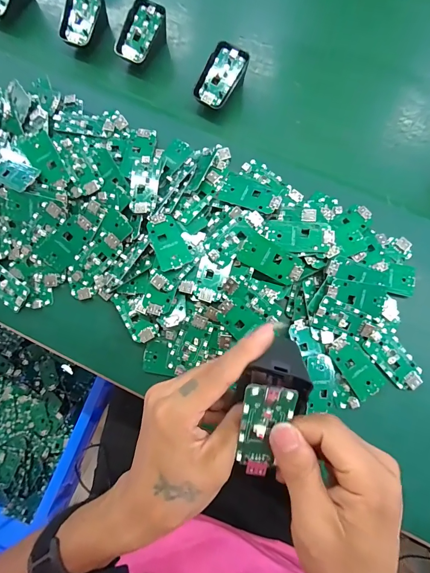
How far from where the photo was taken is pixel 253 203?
0.335 metres

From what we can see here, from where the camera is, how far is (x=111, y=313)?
0.343m

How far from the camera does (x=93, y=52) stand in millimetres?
438

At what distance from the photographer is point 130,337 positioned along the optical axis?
1.097ft

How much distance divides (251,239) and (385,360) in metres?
0.178

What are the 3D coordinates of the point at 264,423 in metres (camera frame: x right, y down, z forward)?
(0.031, 0.087, 0.206)

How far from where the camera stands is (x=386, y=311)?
328 mm

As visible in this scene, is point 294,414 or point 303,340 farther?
point 303,340

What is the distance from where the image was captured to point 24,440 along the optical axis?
0.638 meters

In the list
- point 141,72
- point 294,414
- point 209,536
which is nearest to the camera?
point 294,414

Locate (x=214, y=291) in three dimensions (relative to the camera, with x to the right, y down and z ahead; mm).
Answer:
(0, 5, 322)

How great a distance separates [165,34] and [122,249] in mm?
294

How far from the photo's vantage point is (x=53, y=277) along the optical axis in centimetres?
34.9

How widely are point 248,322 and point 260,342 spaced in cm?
11.9

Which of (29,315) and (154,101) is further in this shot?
(154,101)

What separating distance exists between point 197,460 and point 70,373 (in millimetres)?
557

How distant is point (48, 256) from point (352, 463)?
327 mm

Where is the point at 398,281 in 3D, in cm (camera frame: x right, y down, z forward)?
(18.7, -0.5, 33.6)

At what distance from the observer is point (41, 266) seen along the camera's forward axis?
350 millimetres

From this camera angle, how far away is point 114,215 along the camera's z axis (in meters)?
0.345

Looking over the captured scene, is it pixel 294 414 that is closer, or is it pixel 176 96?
pixel 294 414

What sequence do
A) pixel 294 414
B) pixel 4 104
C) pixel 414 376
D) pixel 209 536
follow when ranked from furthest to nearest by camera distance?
pixel 4 104
pixel 209 536
pixel 414 376
pixel 294 414

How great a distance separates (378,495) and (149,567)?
27.3 centimetres
